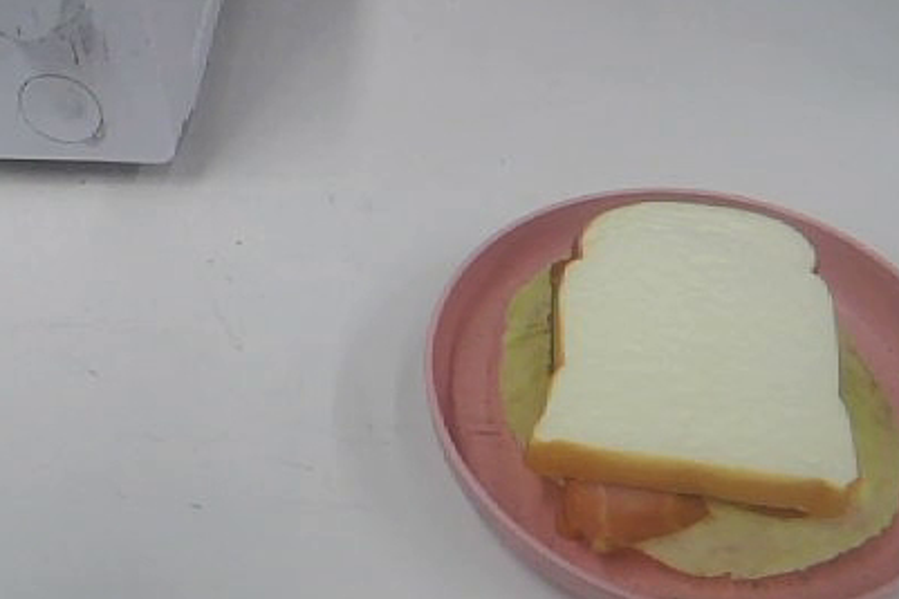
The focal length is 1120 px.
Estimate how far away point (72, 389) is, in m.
0.460
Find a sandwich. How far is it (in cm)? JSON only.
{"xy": [714, 436], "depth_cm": 37.9}
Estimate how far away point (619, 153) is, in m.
0.558
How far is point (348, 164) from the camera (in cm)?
55.2
